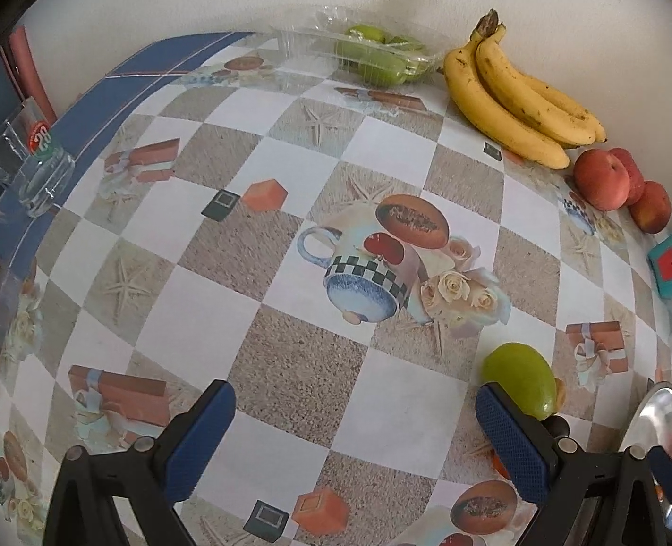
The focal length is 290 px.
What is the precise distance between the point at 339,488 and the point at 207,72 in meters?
0.423

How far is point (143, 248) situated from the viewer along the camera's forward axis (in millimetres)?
173

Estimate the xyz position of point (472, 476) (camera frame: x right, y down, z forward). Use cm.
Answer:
(8.1, 12.0, 12.8)

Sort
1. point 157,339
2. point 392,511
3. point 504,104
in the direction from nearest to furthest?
point 392,511
point 157,339
point 504,104

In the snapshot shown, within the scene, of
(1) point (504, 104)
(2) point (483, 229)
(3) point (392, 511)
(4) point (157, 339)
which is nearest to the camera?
(3) point (392, 511)

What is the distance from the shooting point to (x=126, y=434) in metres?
0.123

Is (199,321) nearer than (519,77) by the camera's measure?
Yes

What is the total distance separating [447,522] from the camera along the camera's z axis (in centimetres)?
11.4

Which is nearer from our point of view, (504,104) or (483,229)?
(483,229)

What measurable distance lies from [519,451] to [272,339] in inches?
5.19

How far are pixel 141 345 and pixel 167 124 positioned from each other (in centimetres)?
20.6

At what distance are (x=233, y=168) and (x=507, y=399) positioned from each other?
223 mm

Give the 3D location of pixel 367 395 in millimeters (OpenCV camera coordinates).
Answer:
(17, 66, 147)

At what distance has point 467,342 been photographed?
16.2 centimetres

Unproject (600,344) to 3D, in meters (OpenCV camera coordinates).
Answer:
(0.225, 0.055, 0.164)

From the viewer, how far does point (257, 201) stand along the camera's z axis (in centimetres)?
19.1

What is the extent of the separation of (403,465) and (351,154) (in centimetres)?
21.6

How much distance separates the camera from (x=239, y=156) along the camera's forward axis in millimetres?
206

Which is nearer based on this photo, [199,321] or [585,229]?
[199,321]

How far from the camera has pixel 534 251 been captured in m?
0.191

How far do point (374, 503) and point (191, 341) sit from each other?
0.139 metres

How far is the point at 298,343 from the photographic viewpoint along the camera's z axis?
0.156 metres

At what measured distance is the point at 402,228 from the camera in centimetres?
19.0
